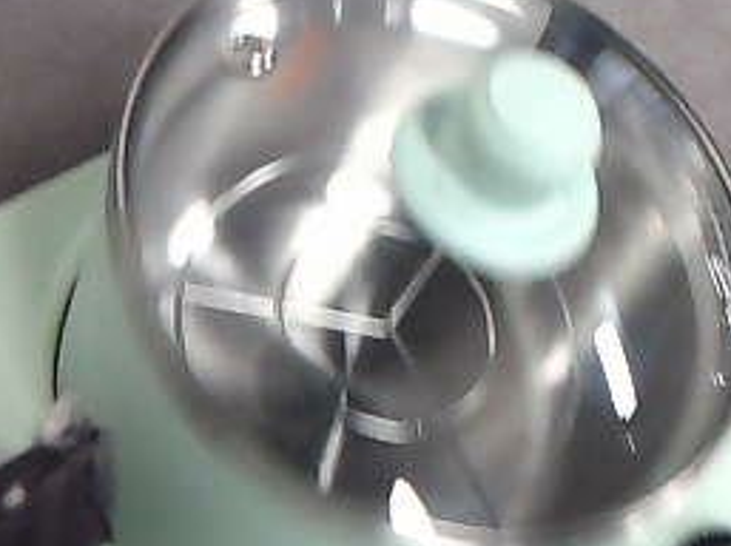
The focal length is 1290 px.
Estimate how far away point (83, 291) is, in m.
0.336
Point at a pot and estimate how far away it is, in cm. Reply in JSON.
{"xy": [428, 271], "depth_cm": 30.0}
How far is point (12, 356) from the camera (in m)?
0.323
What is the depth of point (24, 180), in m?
0.416
